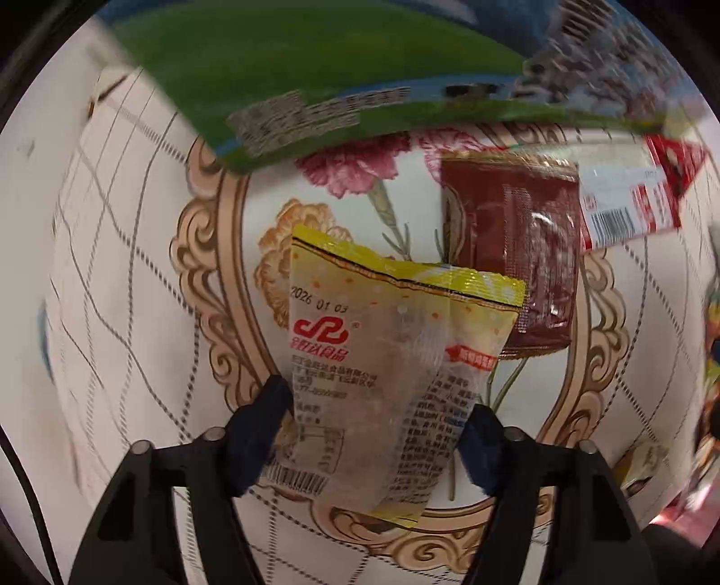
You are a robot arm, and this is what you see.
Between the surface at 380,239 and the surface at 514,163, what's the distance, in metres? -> approx. 0.069 m
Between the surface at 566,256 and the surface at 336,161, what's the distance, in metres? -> approx. 0.106 m
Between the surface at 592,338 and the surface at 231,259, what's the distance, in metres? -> approx. 0.166 m
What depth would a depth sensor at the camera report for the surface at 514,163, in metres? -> approx. 0.094 m
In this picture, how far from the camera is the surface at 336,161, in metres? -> approx. 0.101 m
